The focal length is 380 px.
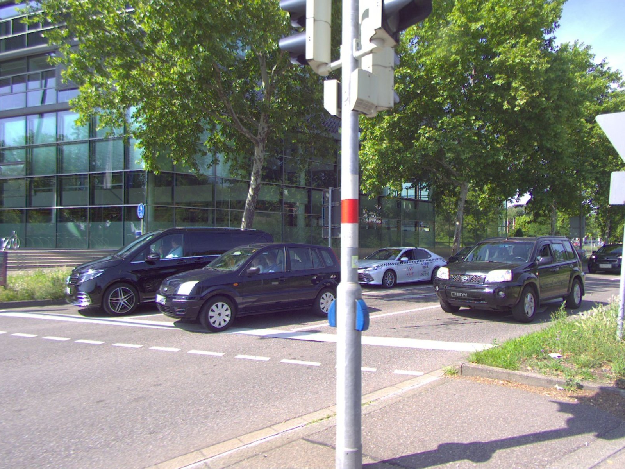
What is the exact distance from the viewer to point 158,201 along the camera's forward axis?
22100 millimetres

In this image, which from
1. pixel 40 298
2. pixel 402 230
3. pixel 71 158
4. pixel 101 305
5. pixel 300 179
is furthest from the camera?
pixel 402 230

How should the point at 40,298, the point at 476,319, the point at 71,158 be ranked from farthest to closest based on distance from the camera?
the point at 71,158 → the point at 40,298 → the point at 476,319

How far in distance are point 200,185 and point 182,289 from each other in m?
27.1

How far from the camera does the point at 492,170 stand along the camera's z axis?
2856 cm

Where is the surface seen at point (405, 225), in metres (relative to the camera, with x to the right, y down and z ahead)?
(12.24, -1.12, 51.34)

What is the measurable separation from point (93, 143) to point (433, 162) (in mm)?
39014

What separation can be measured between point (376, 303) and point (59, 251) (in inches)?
726

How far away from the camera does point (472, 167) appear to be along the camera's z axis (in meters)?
23.9

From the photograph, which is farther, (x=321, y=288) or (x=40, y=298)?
(x=40, y=298)

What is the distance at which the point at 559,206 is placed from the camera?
3778cm

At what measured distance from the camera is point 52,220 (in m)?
37.5

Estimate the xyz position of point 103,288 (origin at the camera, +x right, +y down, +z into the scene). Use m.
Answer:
(-4.41, 1.09, 7.89)

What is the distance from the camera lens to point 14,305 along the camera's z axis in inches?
341

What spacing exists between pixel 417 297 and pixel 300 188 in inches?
1052

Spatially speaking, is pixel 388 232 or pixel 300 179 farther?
pixel 388 232

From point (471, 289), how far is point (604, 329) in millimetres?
2977

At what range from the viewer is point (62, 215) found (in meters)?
38.2

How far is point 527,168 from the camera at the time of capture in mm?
30736

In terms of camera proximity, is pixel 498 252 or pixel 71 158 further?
pixel 71 158

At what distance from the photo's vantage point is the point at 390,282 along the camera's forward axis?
46.1ft

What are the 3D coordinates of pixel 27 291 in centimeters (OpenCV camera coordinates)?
(-714, 137, 930)

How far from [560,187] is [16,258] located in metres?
40.3
